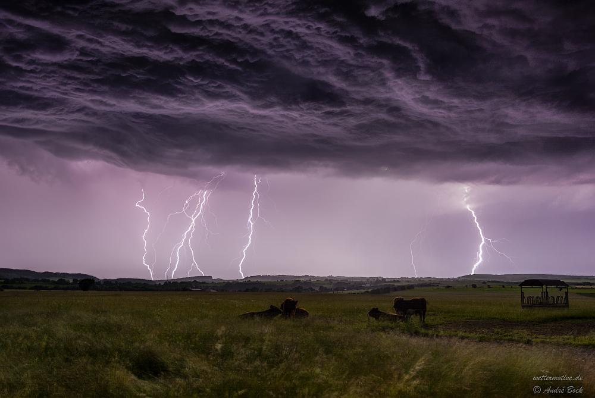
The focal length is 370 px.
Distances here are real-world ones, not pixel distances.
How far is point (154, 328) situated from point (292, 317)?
8266 millimetres

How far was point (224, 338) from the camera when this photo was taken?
10.7 meters

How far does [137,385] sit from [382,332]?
9939 millimetres

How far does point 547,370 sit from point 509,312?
29178 mm

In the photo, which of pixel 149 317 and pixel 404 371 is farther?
pixel 149 317

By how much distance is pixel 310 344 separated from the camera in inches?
419

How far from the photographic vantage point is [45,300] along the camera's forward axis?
148ft

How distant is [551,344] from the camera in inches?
640

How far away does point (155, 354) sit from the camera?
930 cm

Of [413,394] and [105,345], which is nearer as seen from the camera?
[413,394]

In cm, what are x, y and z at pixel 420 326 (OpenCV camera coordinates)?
(720, 750, 2188)

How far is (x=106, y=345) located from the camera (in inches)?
404

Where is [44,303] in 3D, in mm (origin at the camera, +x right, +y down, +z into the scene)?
(-26875, 11053, 39625)

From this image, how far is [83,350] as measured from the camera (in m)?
10.0

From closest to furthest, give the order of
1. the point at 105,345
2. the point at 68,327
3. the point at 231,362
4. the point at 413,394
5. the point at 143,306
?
the point at 413,394 < the point at 231,362 < the point at 105,345 < the point at 68,327 < the point at 143,306

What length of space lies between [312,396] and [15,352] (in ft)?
27.9

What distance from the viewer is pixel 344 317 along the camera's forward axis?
27.4 m

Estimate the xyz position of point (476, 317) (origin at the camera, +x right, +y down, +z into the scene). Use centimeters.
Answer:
(1415, 937, 2953)

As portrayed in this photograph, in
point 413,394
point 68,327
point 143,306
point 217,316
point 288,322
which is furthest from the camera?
point 143,306

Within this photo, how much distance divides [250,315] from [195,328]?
6.82 m

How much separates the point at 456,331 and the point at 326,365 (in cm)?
1474

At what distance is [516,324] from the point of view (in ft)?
81.4

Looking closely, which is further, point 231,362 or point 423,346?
point 423,346
